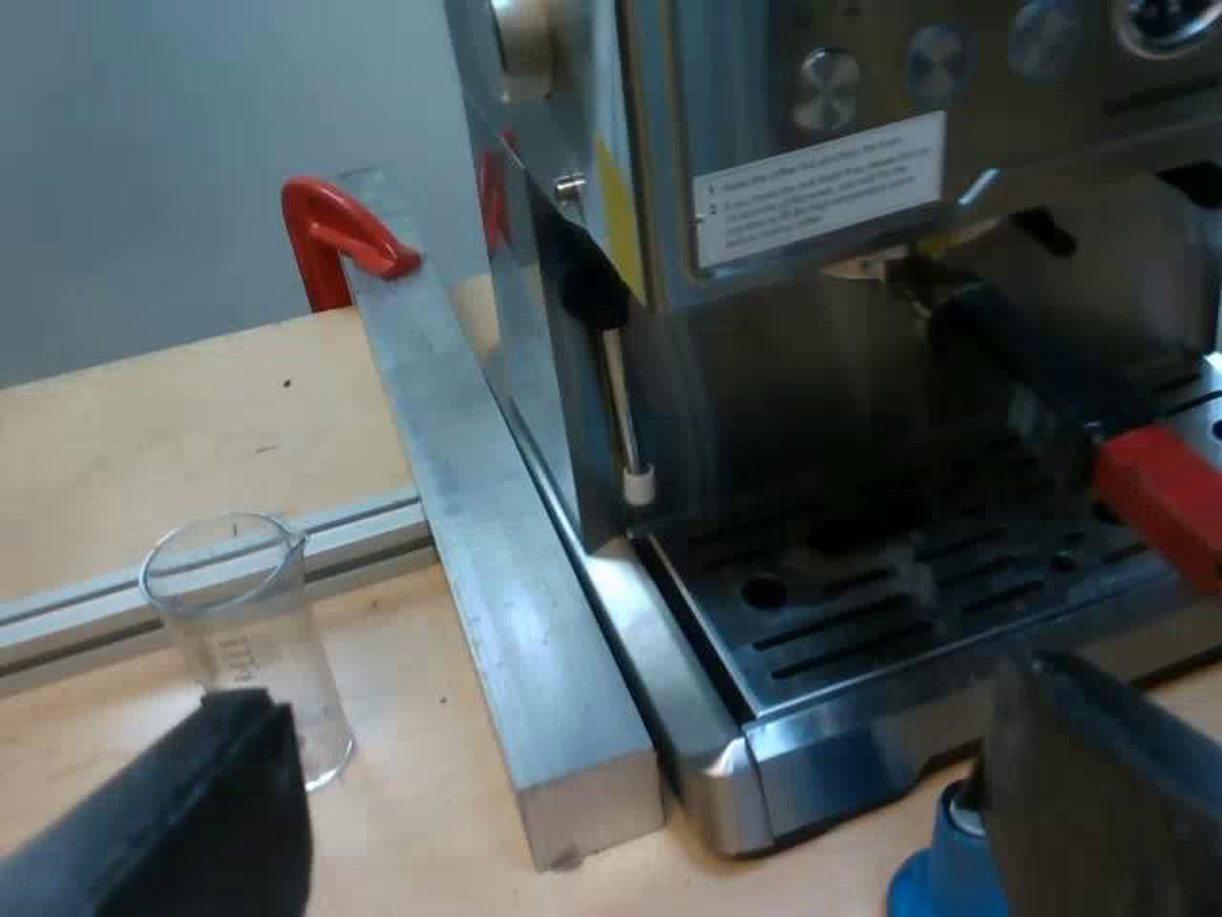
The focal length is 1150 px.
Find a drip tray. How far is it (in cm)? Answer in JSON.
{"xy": [898, 612], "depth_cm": 44.3}
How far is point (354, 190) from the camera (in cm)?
82.5
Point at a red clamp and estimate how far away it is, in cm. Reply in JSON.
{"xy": [344, 239], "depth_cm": 73.5}
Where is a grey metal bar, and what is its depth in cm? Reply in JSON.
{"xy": [506, 574], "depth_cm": 48.9}
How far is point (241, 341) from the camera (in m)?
0.768
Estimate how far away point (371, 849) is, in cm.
45.4
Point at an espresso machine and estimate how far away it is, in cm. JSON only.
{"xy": [841, 172], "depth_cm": 29.8}
